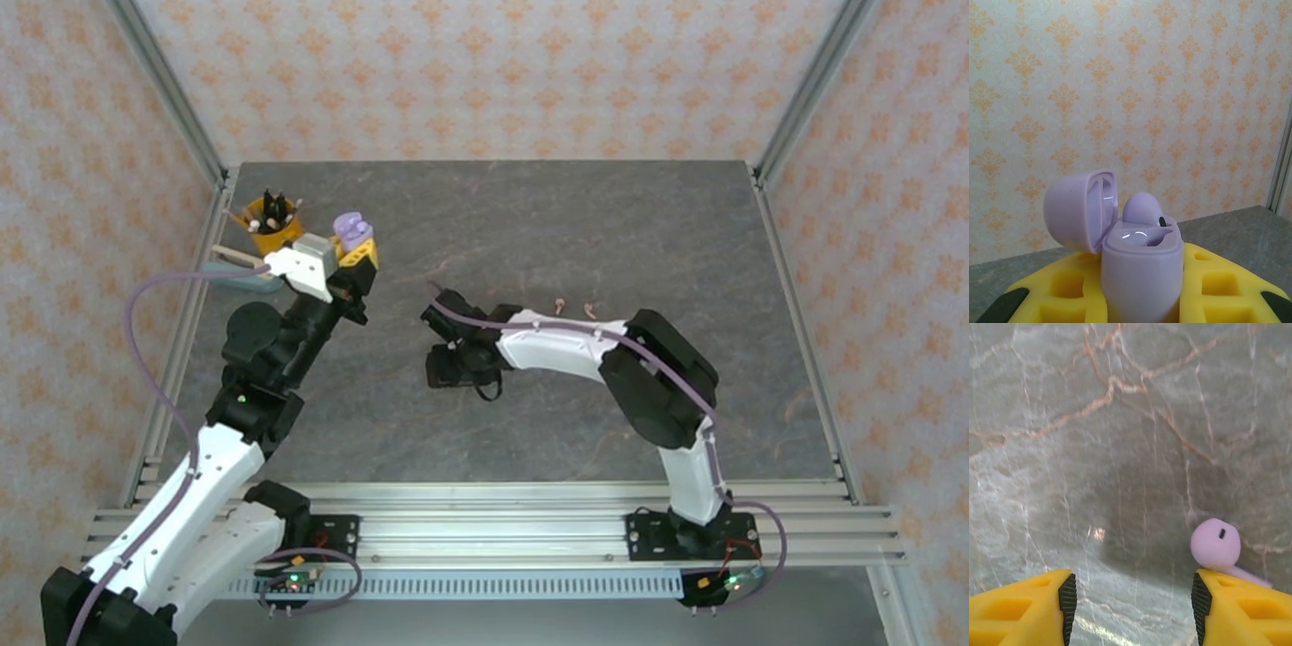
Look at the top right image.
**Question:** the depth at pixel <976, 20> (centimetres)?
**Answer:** Roughly 44.1 centimetres

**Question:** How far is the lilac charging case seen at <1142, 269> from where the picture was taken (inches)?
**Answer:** Roughly 2.3 inches

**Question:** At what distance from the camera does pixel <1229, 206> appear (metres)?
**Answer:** Roughly 0.841 metres

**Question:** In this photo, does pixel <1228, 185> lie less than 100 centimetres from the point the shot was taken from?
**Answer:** Yes

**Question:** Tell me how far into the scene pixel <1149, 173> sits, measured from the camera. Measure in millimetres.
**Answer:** Roughly 674 millimetres

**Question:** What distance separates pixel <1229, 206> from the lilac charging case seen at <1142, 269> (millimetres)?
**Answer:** Roughly 854 millimetres

